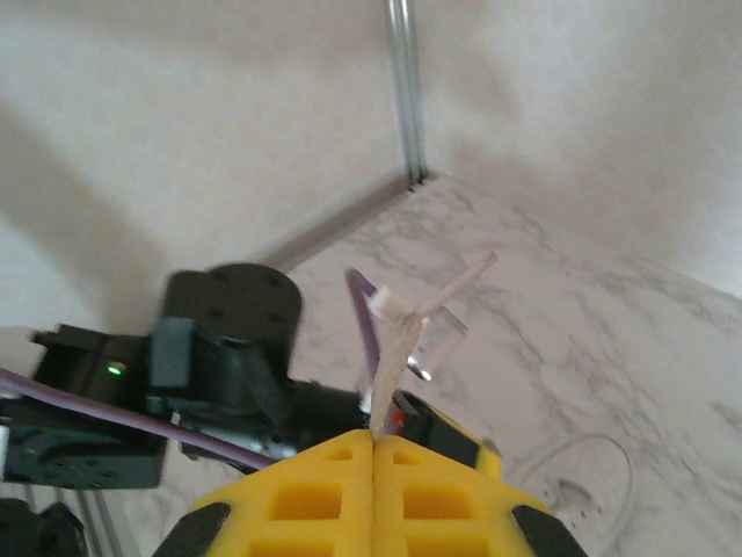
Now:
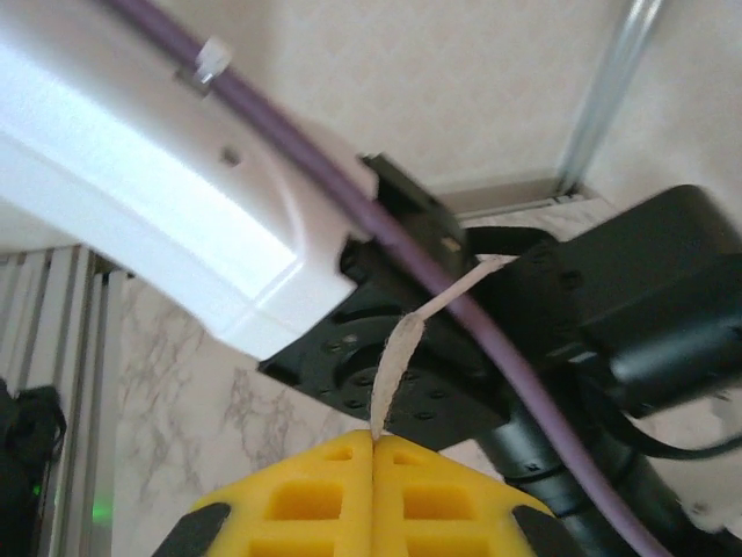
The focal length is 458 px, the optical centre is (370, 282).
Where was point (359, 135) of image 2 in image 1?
[230, 207]
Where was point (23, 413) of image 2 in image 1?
[42, 533]
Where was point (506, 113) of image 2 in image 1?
[338, 143]
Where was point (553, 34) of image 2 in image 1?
[344, 75]
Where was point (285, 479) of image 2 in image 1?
on the gripper
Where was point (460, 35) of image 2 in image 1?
[273, 105]
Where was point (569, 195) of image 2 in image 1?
[420, 182]
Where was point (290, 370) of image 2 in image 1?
moved
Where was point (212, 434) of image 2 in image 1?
[201, 480]
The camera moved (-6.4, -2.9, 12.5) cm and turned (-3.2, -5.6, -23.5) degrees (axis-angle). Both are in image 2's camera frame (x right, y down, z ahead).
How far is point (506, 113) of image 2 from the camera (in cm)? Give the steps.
Match in image 1: (338, 143)
Lens distortion: small
Corrected for the turn = (338, 143) rotated by (3.2, 5.6, 23.5) degrees = (446, 122)
Shift in x = 446 − 506 = -60 px
Pixels from centre = 446 − 370 = 76 px
Depth = (focal length × move right − pixels from centre × move ahead) ÷ shift = (458 × (-6.4) − 76 × 12.5) ÷ (-60) = (-2931.2 − 950) ÷ (-60) = -3881.2 ÷ (-60) = 64.7 cm
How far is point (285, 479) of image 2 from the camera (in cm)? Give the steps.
Match in image 1: it moves with the camera, so can't triangulate
Depth ≈ 7.2 cm
